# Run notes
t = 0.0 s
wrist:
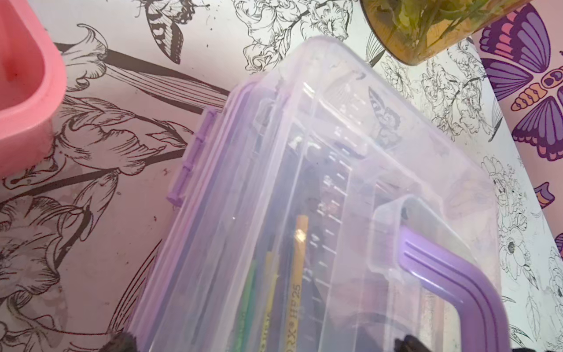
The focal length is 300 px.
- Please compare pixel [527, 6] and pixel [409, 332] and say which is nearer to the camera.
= pixel [409, 332]
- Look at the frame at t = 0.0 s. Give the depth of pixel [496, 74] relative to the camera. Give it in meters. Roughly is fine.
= 0.59
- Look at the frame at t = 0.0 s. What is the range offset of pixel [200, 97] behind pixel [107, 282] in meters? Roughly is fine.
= 0.06
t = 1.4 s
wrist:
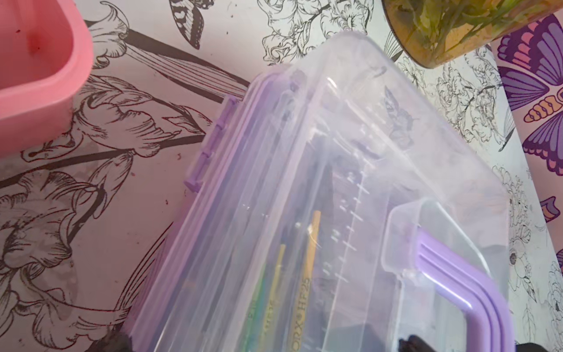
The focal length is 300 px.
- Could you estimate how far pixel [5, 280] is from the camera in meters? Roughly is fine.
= 0.14
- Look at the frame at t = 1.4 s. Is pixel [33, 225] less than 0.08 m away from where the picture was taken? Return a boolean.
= False
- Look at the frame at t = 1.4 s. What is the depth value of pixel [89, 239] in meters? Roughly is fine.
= 0.16
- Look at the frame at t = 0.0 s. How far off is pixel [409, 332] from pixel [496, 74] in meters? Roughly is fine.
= 0.55
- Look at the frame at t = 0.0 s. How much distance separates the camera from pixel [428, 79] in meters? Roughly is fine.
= 0.44
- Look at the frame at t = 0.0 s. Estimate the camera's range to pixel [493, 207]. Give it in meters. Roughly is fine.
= 0.34
